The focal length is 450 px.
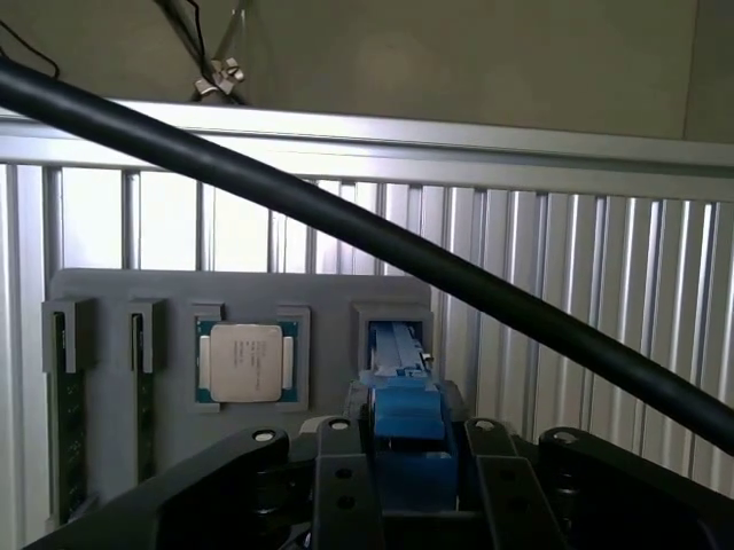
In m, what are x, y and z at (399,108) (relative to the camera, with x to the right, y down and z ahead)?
(0.082, -0.426, 1.116)

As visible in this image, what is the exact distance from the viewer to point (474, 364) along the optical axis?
28.1 cm

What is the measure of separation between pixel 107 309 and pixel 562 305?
0.879 ft

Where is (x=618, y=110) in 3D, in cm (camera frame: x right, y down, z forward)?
(66.8, -44.9, 118.3)

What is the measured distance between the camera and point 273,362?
0.244m

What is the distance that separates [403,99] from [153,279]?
1005 mm

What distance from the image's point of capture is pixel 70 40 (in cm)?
101.2

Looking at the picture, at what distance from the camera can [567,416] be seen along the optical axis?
0.963ft

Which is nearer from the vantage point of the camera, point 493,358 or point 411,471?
point 411,471

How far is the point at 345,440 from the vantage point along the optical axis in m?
0.102

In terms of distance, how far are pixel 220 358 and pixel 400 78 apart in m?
1.043

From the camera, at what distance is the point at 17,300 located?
0.240m

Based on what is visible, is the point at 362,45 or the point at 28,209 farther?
the point at 362,45

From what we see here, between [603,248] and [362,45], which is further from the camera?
[362,45]

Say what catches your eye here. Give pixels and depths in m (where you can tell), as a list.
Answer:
- black cable (379, 248)
- square silver processor chip (243, 361): 0.241 m

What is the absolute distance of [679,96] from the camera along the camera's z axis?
1205 millimetres

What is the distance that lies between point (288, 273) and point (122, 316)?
0.091m

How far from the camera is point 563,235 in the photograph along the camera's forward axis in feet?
0.935
